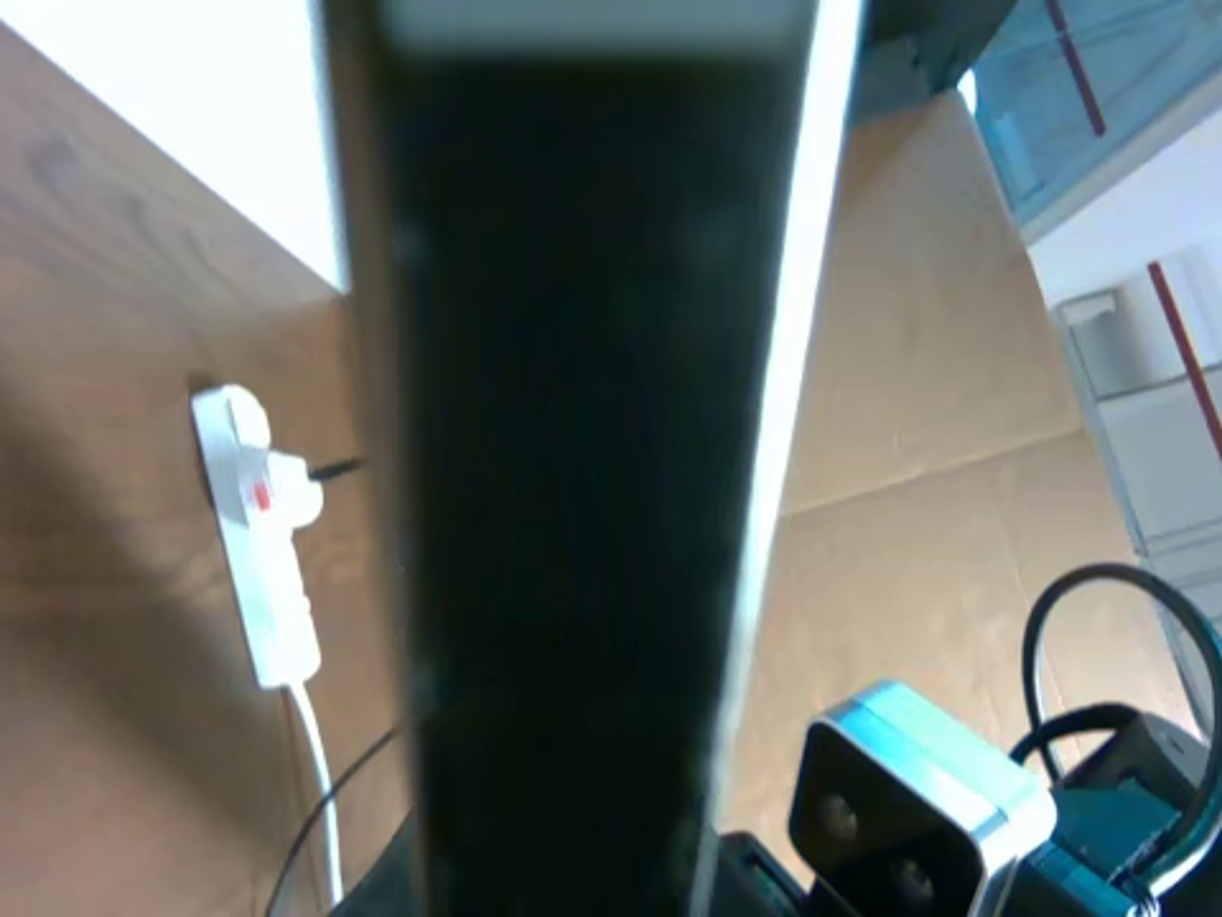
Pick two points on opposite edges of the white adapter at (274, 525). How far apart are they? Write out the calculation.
Physical size ≈ 20.6 cm
Opposite edges: (241, 389), (310, 673)
Size in the image = sqrt((310 - 241)^2 + (673 - 389)^2) = 292 px
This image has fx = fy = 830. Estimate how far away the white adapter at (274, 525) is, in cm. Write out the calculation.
Depth = focal length * physical size / size in the image = 830 * 20.6 / 292 = 58.6 cm
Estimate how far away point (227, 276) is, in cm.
70.0
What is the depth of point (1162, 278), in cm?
300.5
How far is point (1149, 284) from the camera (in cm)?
302.6
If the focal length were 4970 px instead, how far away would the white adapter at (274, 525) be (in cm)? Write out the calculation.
Depth = focal length * physical size / size in the image = 4970 * 20.6 / 292 = 350.6 cm
